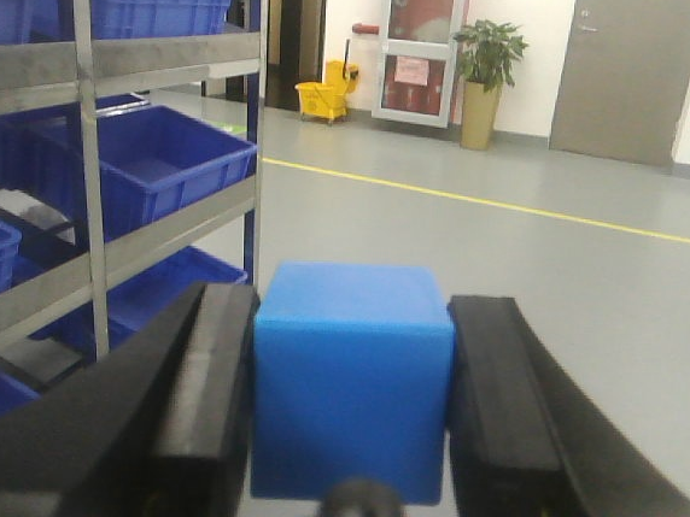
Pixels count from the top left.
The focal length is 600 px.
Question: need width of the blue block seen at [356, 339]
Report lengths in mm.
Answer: 32

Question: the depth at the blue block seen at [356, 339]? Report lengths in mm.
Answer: 97

